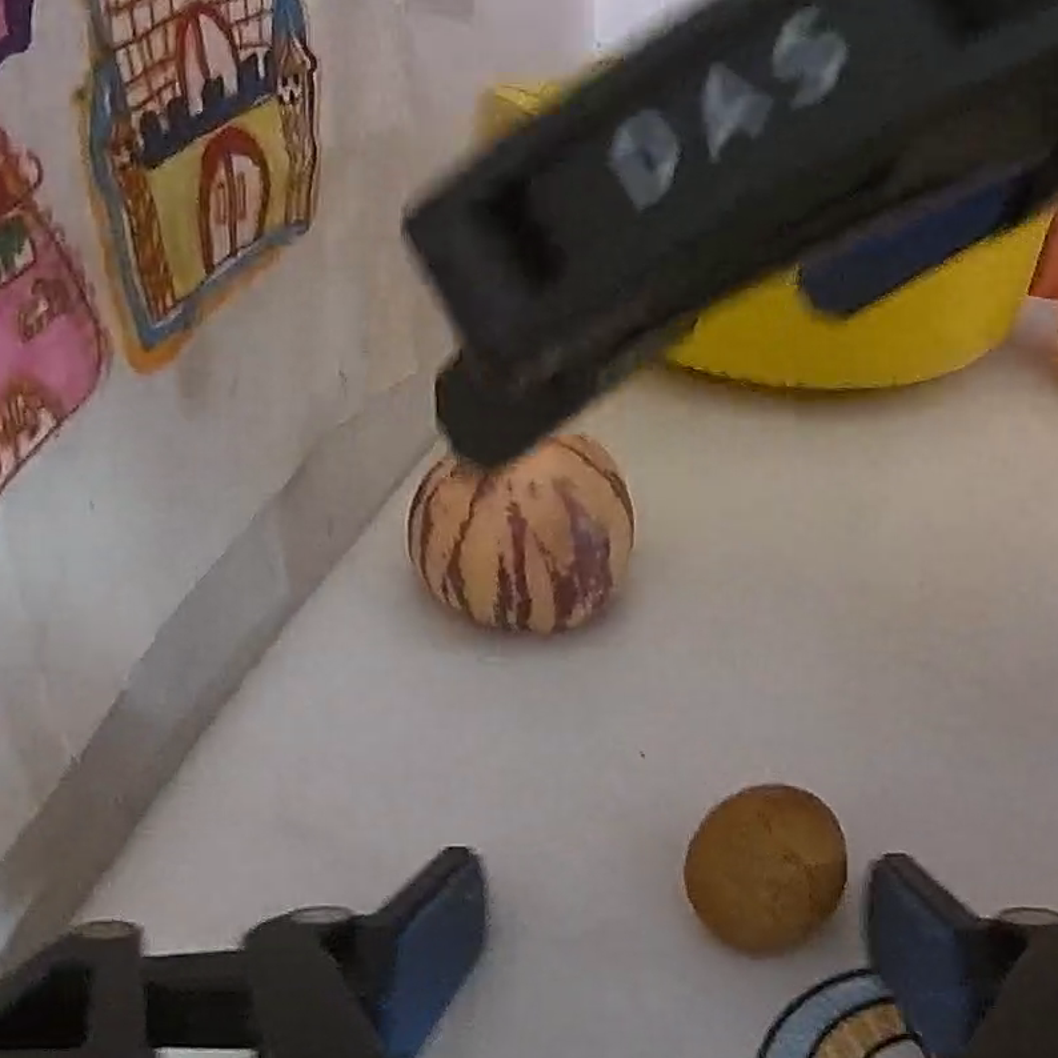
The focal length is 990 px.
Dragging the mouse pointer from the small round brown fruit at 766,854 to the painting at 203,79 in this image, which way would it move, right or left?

Left

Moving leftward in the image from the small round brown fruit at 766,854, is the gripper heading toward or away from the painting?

Toward

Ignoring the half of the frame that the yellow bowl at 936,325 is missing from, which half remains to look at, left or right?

Right

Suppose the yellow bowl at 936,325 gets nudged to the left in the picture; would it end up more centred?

Yes

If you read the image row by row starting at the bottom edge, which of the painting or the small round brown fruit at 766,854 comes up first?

The small round brown fruit

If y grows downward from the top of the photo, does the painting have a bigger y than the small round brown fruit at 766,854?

No

